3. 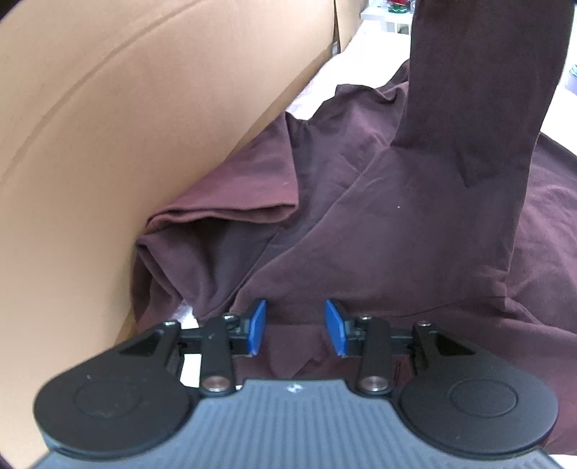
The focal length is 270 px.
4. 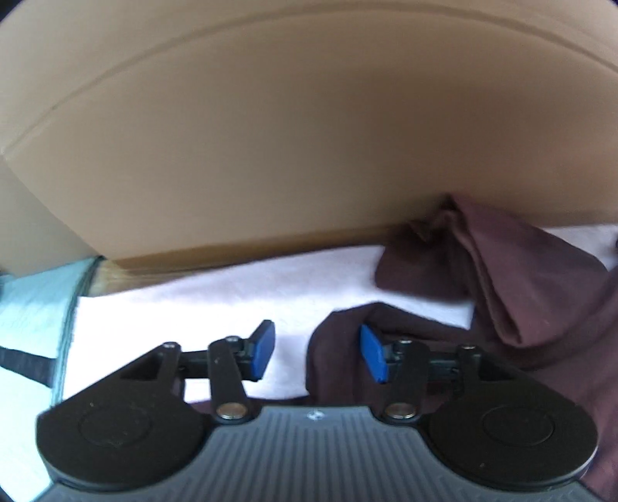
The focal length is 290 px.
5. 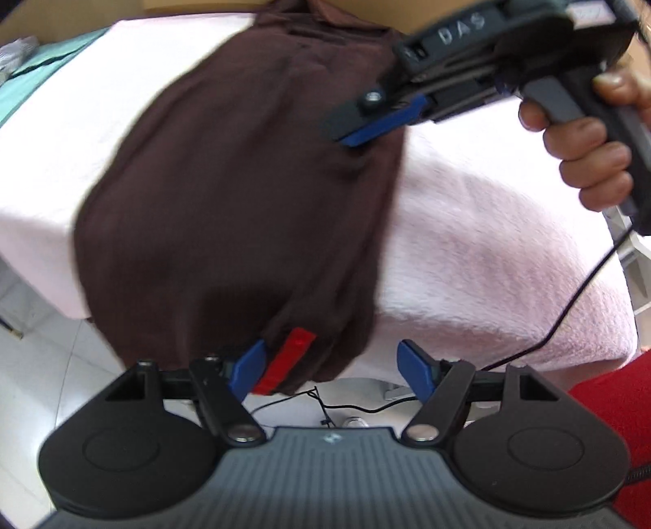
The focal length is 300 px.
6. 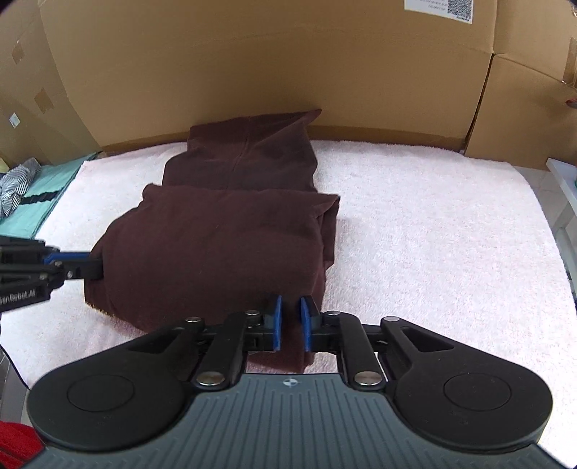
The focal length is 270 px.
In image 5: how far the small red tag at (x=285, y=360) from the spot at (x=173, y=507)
About 10.7 cm
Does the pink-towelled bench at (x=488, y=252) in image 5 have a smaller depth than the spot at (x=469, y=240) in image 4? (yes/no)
No
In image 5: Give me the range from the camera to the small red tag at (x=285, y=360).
About 14.1 cm
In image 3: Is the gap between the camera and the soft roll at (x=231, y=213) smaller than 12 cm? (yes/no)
No
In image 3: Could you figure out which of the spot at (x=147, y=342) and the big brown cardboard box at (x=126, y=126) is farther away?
The big brown cardboard box at (x=126, y=126)
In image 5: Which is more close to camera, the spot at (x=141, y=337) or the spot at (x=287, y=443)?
The spot at (x=287, y=443)
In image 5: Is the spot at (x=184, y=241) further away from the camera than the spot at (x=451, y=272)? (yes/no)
No
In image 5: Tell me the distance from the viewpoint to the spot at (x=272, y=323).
About 13.9 cm
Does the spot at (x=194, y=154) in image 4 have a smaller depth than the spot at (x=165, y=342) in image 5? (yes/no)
Yes
